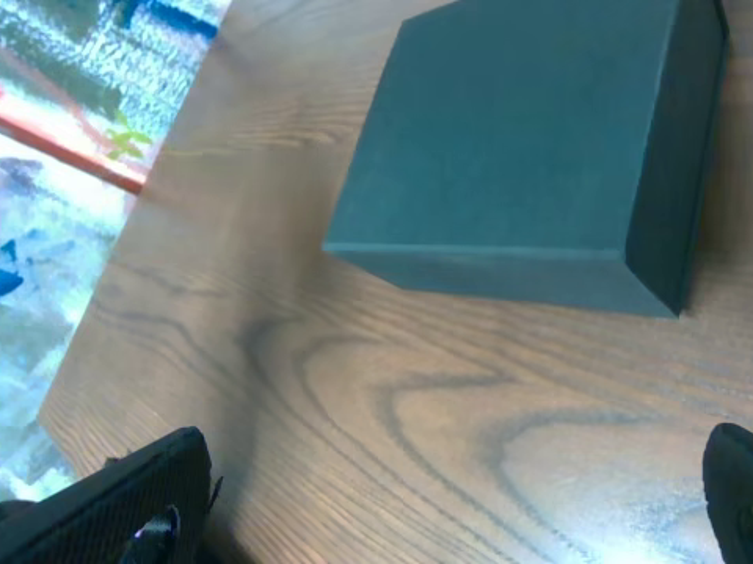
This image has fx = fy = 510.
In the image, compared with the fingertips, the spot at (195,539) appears lower.
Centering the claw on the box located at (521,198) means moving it 1.3 inches to the right and 0.3 inches up.
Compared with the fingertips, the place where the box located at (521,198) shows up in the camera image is higher.
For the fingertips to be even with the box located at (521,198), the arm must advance 6.4 inches.
